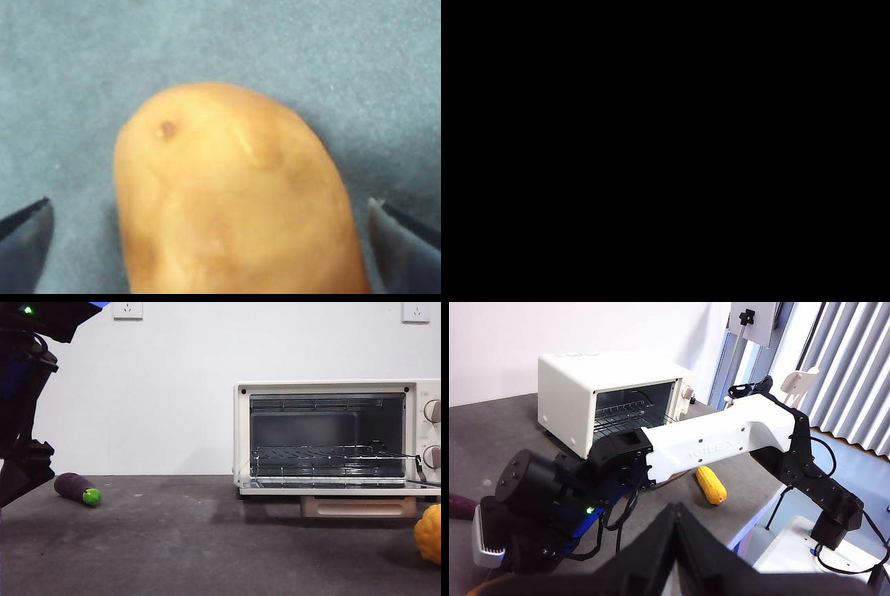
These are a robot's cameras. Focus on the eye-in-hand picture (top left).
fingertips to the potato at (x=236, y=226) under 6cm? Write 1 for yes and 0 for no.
1

